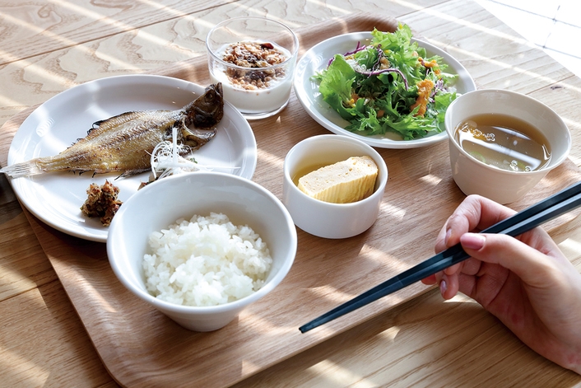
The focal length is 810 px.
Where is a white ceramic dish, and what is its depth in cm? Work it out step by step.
Pixel: (97, 107)
Endpoints: (8, 164), (238, 112)
Apparent span = √((238 − 8)² + (164 − 112)²) = 236 px
True span ≈ 19.7 cm
Depth = focal length × true span / apparent span = 810 × 19.7 / 236 = 67.6 cm
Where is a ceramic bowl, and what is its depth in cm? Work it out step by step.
Pixel: (189, 204)
Endpoints: (107, 244), (295, 227)
Apparent span = √((295 − 107)² + (244 − 227)²) = 189 px
True span ≈ 12.9 cm
Depth = focal length × true span / apparent span = 810 × 12.9 / 189 = 55.3 cm
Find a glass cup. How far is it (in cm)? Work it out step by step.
Pixel: (253, 63)
Endpoints: (237, 17), (271, 115)
Apparent span = √((271 − 237)² + (115 − 17)²) = 104 px
True span ≈ 9.2 cm
Depth = focal length × true span / apparent span = 810 × 9.2 / 104 = 71.7 cm
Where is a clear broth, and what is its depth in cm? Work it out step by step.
Pixel: (504, 142)
Endpoints: (456, 129), (550, 155)
Apparent span = √((550 − 456)² + (155 − 129)²) = 98 px
True span ≈ 8.0 cm
Depth = focal length × true span / apparent span = 810 × 8.0 / 98 = 66.1 cm
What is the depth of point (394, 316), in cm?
58.6
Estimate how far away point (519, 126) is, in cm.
67.4
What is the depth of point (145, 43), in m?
0.804
